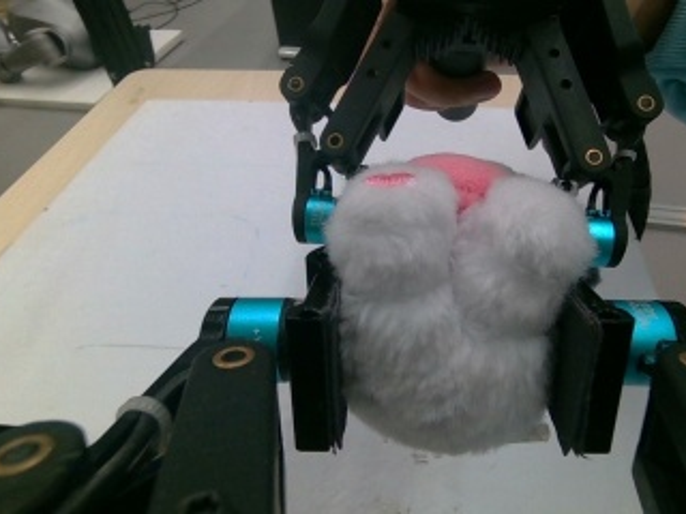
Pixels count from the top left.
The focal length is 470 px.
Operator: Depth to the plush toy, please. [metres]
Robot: 0.082 meters
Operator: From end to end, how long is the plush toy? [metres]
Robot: 0.058 meters
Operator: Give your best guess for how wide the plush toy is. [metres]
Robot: 0.039 meters
